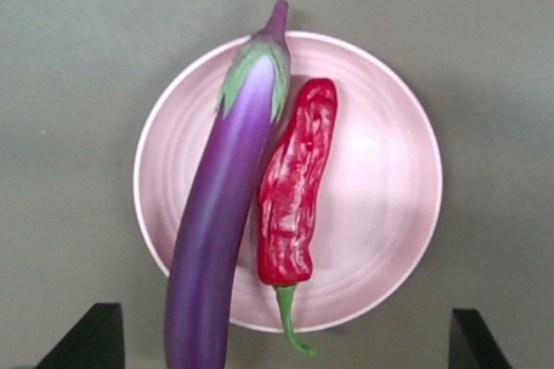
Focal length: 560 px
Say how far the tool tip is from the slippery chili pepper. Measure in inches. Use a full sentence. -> From the end effector fingertips to the slippery chili pepper it is 7.0 inches.
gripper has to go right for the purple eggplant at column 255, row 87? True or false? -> False.
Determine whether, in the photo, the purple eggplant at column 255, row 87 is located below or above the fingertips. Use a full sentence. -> The purple eggplant at column 255, row 87 appears above the fingertips in the photo.
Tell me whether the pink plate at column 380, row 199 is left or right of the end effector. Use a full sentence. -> Horizontally, the pink plate is offset from the gripper to the right.
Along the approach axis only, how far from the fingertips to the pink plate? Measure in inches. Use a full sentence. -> Along the tool axis, the pink plate sits beyond the tool tip by 8.6 inches.
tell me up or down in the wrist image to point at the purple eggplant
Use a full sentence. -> From the wrist cam's viewpoint, getting the tool on the purple eggplant means going up.
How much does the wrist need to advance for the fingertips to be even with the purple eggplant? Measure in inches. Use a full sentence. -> Only counting the approach direction, the purple eggplant is forward of the fingertip plane by 6.3 inches.
